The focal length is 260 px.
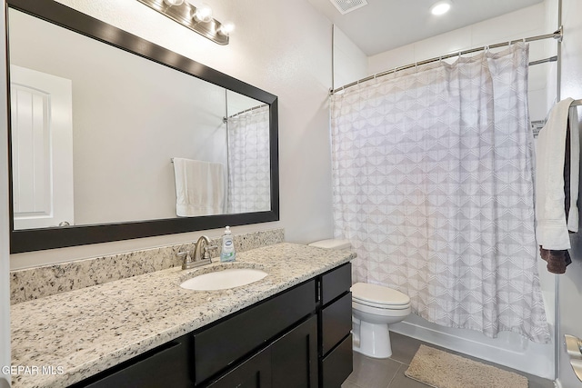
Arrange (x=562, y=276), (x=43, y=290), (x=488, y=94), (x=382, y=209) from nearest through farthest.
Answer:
(x=43, y=290) < (x=562, y=276) < (x=488, y=94) < (x=382, y=209)

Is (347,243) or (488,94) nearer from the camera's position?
(488,94)

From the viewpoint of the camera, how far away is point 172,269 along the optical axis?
1156 mm

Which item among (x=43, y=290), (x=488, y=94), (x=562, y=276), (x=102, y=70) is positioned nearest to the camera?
(x=43, y=290)

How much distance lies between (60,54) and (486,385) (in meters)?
2.68

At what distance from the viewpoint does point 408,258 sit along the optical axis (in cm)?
190

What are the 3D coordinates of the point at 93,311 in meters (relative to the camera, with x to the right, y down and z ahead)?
(-0.56, 0.33, 0.73)

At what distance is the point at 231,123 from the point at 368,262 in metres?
1.48

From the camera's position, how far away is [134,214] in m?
1.09

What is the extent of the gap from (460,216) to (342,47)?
1835 millimetres

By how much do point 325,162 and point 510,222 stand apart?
4.37 ft

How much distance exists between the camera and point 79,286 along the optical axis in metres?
0.92

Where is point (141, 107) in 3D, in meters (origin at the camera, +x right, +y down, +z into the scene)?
(-0.65, -0.37, 1.12)

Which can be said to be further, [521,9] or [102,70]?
[521,9]

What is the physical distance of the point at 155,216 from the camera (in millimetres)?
1156

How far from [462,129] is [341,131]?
2.89ft

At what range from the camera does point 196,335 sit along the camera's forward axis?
699mm

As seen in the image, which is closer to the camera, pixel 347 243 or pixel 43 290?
pixel 43 290

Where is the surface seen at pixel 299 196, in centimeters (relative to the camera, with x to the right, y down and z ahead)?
(7, 2, 199)

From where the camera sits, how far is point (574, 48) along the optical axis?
1.20 metres

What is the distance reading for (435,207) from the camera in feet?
5.85

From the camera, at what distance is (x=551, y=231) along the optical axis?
40.5 inches

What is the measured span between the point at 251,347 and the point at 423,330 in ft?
5.96
